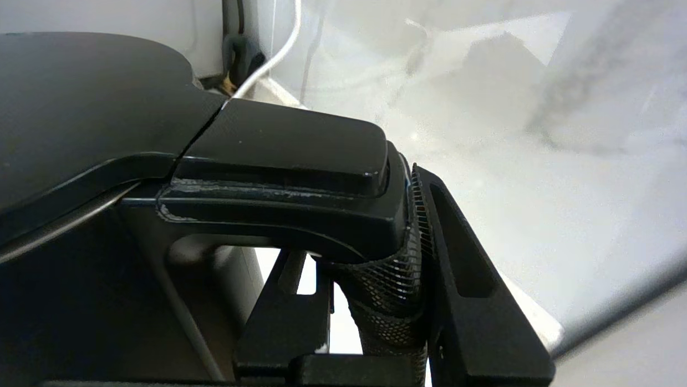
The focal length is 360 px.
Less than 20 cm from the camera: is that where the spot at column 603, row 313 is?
Nope
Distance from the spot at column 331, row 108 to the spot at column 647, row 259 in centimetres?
Just about 35.0 cm.
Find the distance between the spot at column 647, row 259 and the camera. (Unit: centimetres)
Its depth is about 26.1 cm.
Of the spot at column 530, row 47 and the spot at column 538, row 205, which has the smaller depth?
The spot at column 530, row 47.
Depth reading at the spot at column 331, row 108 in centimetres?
About 45.7 cm from the camera.
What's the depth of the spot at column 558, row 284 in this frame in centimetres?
That's 32.2 cm.
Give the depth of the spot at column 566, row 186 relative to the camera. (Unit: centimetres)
Close to 28.8 cm.
